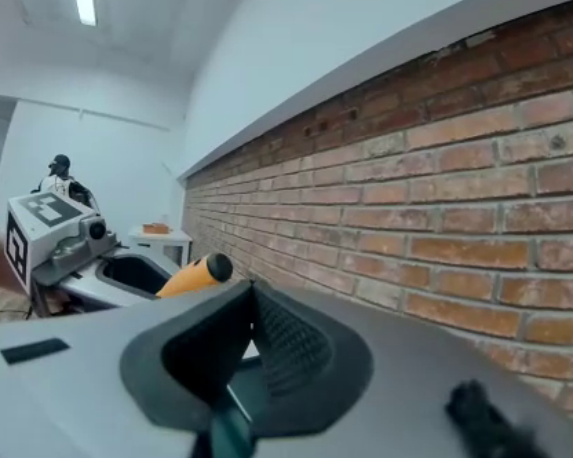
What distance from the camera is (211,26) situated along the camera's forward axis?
59.54 inches

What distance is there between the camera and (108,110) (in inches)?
69.89

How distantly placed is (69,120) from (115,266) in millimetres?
3106

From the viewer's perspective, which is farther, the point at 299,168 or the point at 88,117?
the point at 88,117

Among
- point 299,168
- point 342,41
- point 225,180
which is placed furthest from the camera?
point 225,180

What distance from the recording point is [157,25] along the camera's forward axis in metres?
1.426

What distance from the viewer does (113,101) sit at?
5.851ft

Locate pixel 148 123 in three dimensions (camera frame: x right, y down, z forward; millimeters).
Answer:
(-1829, -1349, 2132)

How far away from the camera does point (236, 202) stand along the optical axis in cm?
115.8

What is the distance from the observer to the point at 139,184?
2.224 metres

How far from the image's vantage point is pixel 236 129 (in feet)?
2.826

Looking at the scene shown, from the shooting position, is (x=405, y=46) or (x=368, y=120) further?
(x=368, y=120)

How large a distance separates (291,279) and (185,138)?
2.209 m

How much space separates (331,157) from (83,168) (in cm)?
287.2

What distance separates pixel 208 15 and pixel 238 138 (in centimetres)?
189.2

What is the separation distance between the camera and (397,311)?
45.1 centimetres

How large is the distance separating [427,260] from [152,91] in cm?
328.7

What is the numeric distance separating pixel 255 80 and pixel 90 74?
9.314ft

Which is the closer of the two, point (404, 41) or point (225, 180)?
point (404, 41)

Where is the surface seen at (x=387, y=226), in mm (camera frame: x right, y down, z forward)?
(233, 0, 475)

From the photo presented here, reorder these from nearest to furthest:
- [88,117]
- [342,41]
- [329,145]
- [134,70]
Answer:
[342,41] < [329,145] < [88,117] < [134,70]

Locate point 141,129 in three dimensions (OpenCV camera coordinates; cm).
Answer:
(-189.8, -123.6, 210.0)

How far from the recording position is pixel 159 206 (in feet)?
7.938
